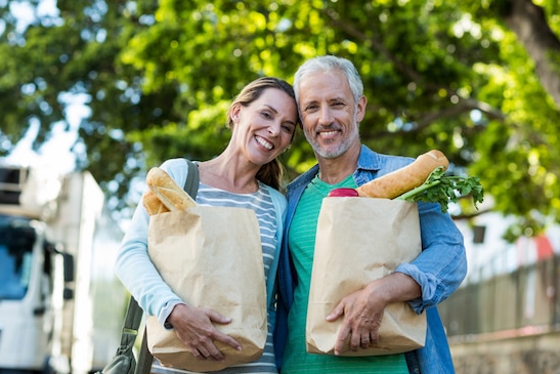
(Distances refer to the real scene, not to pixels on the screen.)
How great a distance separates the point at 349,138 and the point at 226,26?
10436 millimetres

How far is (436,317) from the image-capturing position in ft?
12.4

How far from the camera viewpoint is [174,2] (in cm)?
1371

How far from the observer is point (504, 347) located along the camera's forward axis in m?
16.4

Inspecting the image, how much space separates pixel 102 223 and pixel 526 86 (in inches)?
236

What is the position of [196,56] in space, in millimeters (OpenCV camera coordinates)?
(-1088, -1686, 14147)

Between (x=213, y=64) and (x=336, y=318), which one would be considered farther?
(x=213, y=64)

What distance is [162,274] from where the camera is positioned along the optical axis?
138 inches

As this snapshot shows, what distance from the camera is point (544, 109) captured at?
1401cm

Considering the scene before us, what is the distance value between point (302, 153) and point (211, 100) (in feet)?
6.77

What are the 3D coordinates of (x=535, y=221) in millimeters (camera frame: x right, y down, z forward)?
(3707, 504, 15758)

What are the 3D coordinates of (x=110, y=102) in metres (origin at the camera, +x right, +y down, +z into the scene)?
(-3.40, -1.68, 21.82)

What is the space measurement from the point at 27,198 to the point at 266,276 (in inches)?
325

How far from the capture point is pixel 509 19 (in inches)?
448

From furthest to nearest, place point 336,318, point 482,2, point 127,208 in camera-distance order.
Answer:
point 127,208 > point 482,2 > point 336,318

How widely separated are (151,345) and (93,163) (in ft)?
61.1

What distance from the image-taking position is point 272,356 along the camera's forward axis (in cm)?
375

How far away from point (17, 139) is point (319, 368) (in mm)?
18452

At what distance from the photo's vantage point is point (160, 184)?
349cm

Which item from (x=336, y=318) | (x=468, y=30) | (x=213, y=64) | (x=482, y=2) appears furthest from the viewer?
(x=468, y=30)

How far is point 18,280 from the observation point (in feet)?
35.7

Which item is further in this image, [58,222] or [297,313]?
[58,222]

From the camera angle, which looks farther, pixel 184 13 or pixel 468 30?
pixel 468 30
